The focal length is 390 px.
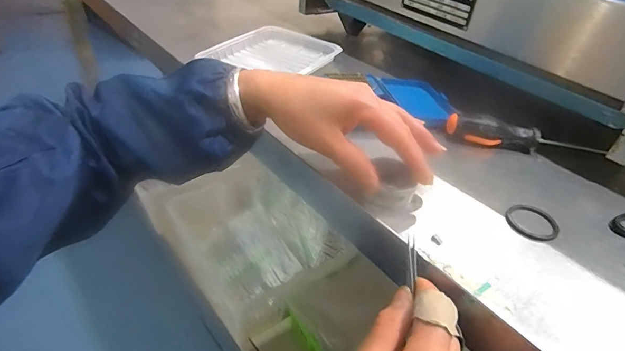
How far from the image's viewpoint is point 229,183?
1.020 meters

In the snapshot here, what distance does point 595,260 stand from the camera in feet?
0.980

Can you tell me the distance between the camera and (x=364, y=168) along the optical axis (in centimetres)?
31.3

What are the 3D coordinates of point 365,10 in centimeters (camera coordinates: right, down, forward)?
(8.5, -26.4, 62.4)

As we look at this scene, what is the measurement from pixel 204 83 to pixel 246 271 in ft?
2.115

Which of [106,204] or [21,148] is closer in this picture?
[21,148]

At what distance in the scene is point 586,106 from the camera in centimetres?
42.0

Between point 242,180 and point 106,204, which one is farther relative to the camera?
point 242,180

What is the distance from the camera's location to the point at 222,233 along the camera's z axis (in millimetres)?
1000

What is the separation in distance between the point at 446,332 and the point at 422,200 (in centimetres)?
12.7

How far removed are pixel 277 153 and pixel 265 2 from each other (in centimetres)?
57.2

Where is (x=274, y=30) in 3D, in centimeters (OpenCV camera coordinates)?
(-5.9, -22.2, 60.2)

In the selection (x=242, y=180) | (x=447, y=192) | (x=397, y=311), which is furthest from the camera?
(x=242, y=180)

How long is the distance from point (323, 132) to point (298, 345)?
2.101 ft

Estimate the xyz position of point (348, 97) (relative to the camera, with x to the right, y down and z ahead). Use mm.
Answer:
(28, -61, 303)

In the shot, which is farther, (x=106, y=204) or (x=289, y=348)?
(x=289, y=348)

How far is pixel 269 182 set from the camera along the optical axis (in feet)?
3.412

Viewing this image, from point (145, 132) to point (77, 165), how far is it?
5.9cm

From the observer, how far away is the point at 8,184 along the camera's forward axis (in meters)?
0.291

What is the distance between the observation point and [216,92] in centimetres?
31.8

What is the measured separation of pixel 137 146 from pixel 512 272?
31.8 cm

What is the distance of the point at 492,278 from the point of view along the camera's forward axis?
0.274 metres

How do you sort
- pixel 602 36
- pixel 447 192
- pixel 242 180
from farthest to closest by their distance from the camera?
pixel 242 180 > pixel 602 36 > pixel 447 192
